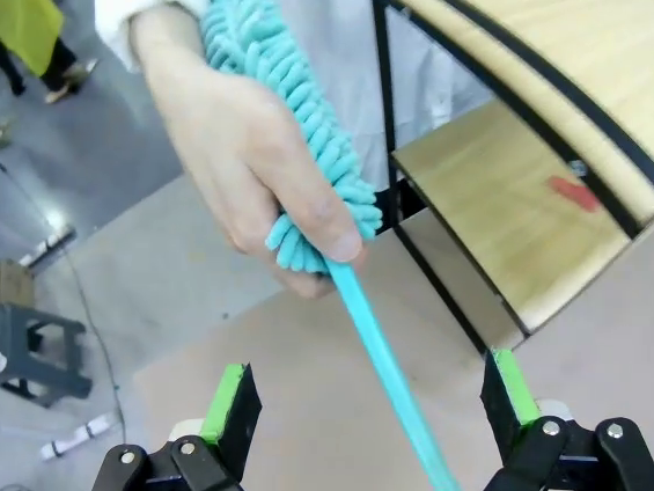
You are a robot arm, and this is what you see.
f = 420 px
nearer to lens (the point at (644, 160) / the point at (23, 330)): point at (644, 160)
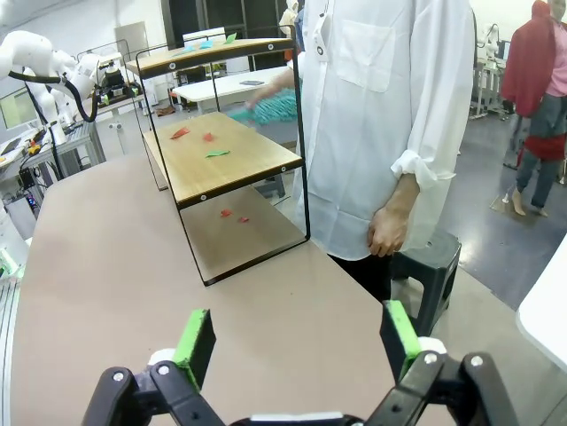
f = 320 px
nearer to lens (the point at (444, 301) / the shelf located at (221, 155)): shelf located at (221, 155)
